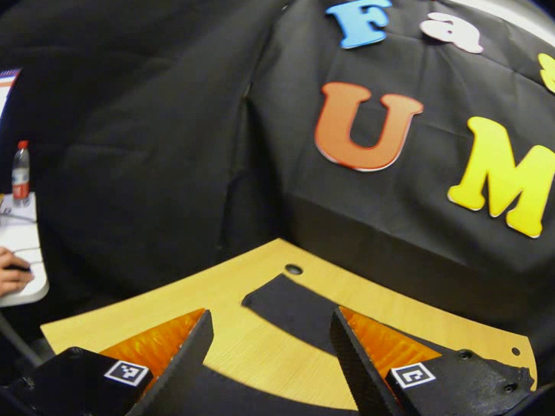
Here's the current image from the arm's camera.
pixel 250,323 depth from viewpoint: 43cm
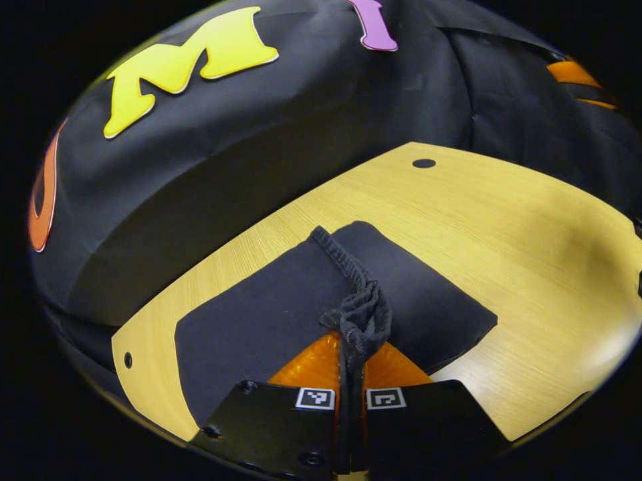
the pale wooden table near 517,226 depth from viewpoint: 21cm
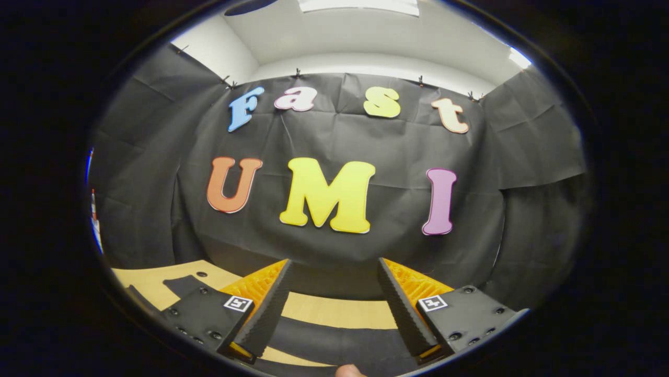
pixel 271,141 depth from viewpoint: 75cm
